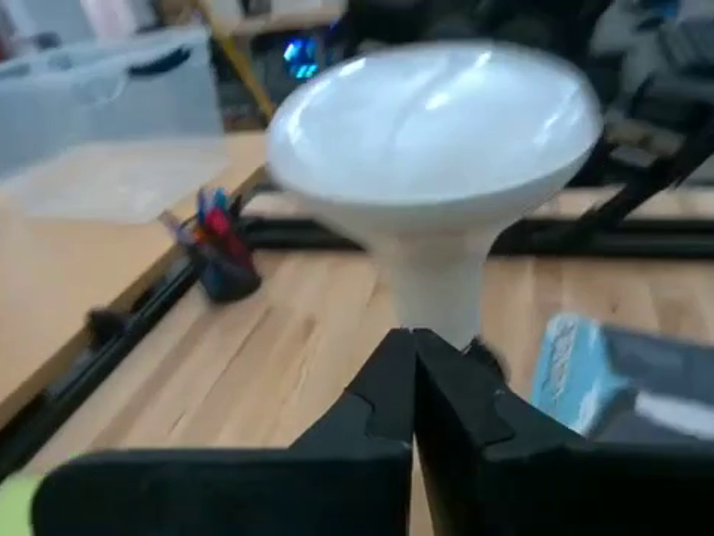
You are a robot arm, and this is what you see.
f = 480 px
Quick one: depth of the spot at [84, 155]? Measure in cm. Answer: 76.3
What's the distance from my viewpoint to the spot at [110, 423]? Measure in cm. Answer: 50.1
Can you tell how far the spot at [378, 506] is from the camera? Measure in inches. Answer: 1.4
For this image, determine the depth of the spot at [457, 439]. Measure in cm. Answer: 6.7
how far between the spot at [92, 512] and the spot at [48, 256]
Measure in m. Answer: 0.910
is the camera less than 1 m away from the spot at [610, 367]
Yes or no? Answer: Yes
